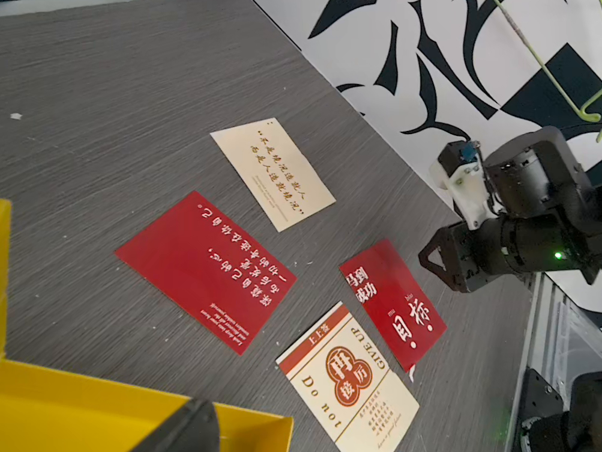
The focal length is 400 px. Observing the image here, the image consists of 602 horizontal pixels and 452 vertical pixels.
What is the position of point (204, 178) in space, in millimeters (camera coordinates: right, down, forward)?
(-101, -52, 490)

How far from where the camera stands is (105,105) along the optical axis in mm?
483

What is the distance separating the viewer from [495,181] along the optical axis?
0.313 m

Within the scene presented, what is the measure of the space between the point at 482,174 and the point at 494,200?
38 mm

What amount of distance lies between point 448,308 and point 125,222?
1.332 ft

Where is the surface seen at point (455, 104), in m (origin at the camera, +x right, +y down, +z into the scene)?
(0.265, -0.195, 0.637)

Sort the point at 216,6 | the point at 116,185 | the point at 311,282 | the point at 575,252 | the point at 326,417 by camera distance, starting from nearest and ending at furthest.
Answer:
the point at 575,252, the point at 326,417, the point at 116,185, the point at 311,282, the point at 216,6

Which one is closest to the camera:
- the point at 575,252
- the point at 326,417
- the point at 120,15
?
the point at 575,252

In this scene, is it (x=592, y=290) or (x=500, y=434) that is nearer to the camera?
(x=500, y=434)

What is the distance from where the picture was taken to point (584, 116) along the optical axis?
0.519 meters

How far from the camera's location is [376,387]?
446mm

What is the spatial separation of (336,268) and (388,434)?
179mm

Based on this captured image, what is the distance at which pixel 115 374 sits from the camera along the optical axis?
36.6 centimetres

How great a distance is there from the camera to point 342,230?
1.771ft

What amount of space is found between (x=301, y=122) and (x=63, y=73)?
275 mm

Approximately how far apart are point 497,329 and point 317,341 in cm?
31.0

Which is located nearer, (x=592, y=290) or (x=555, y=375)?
(x=555, y=375)

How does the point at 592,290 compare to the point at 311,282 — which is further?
the point at 592,290

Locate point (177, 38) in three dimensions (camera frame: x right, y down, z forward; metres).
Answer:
(-0.157, -0.237, 0.581)

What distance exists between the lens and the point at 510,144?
30.8 centimetres

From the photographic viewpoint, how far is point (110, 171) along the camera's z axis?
448mm

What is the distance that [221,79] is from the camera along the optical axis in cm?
58.1

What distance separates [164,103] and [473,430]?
1.712 feet
